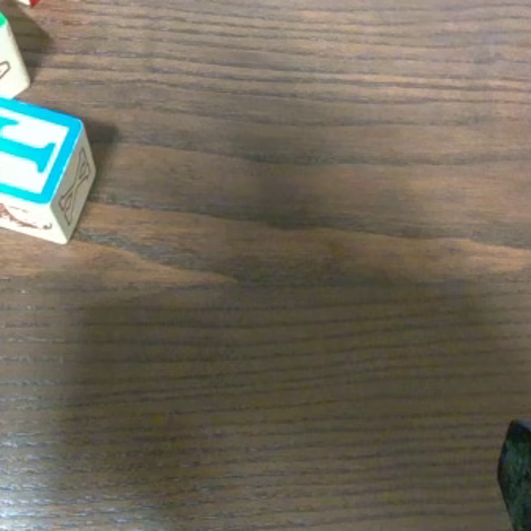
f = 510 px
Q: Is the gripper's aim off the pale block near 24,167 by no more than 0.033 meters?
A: No
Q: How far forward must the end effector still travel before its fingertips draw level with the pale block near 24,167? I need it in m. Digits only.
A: 0.077
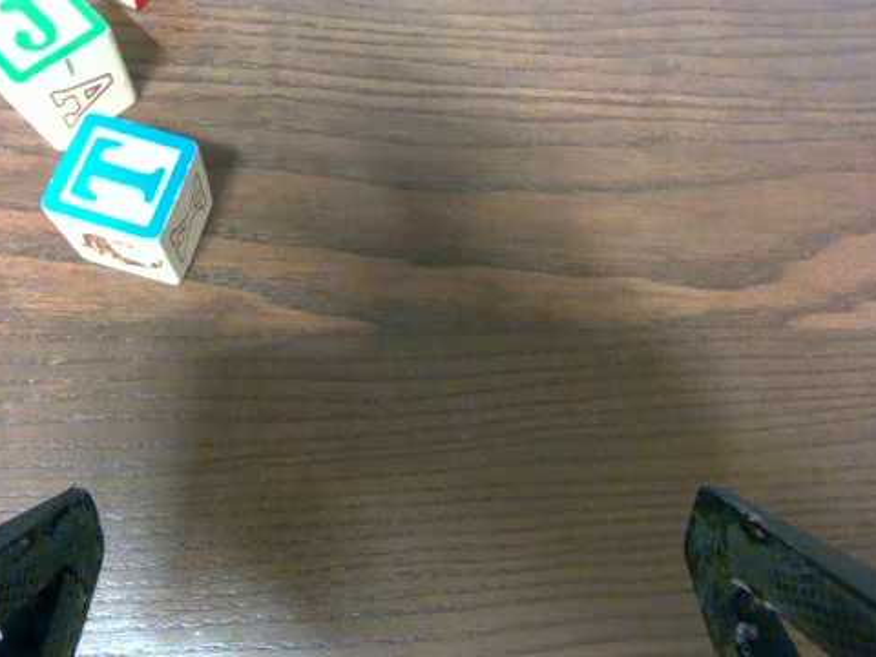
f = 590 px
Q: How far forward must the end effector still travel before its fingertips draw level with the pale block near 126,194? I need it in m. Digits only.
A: 0.077
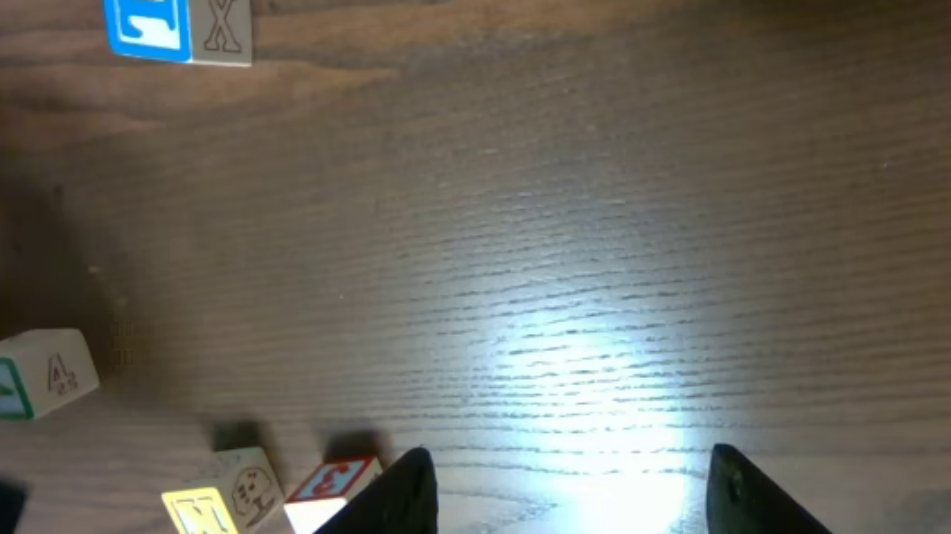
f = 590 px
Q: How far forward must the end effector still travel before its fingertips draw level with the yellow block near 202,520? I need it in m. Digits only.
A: 0.110
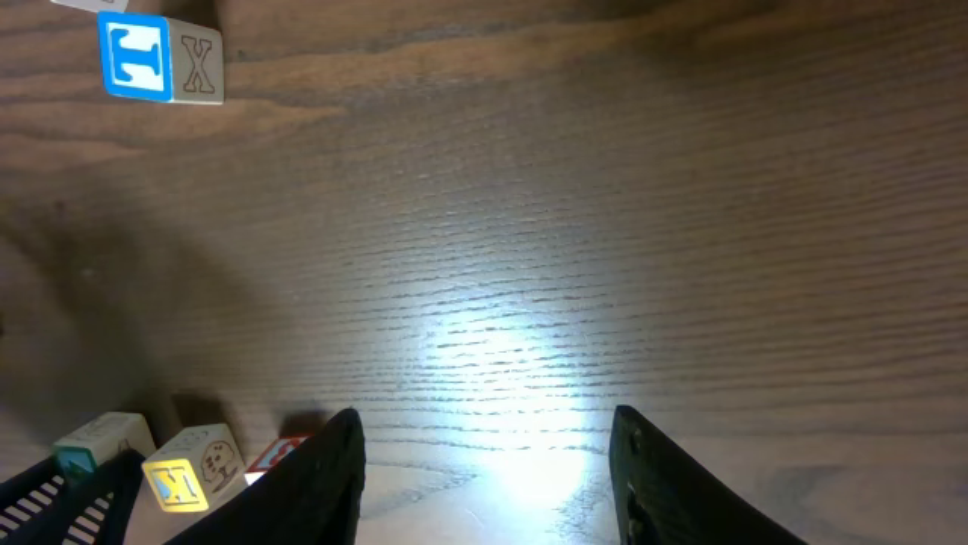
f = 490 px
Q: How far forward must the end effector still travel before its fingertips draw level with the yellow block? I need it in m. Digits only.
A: 0.105
